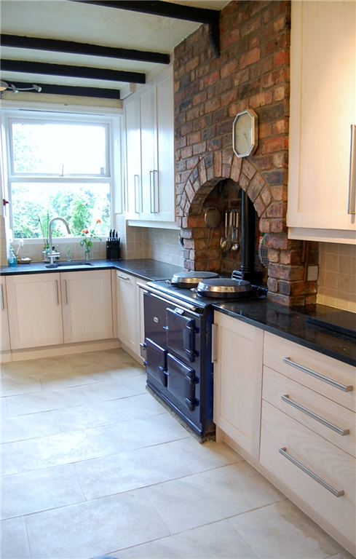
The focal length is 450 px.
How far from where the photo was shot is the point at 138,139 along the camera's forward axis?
4156mm

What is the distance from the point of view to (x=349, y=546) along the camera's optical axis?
5.72ft

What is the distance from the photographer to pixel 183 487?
2.21 m

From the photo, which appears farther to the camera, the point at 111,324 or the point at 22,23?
the point at 111,324

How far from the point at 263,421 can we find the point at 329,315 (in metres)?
0.59

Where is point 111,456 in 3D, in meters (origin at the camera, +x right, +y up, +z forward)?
(-0.37, -0.98, 2.50)

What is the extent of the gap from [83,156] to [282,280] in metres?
3.17

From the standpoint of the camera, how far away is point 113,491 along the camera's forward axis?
219 cm

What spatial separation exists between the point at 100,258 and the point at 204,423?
280 cm

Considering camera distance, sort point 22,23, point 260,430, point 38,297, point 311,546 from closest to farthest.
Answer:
1. point 311,546
2. point 260,430
3. point 22,23
4. point 38,297

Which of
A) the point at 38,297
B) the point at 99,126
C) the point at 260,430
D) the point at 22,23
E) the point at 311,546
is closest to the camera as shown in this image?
the point at 311,546

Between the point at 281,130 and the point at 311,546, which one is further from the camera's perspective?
the point at 281,130

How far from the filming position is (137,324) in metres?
3.85

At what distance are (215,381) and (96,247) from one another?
2812mm

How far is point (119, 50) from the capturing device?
3.36 metres

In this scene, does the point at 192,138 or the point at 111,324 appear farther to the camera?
the point at 111,324

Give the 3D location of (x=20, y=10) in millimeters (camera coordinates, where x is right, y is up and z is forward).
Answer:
(-941, 1610, 2717)

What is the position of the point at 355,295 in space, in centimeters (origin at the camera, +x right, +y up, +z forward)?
(87, -8, 222)

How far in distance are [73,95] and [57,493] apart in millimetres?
3546

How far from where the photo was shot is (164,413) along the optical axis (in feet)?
9.90

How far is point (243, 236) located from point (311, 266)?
563mm

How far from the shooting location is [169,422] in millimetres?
2885

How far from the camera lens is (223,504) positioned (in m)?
2.08
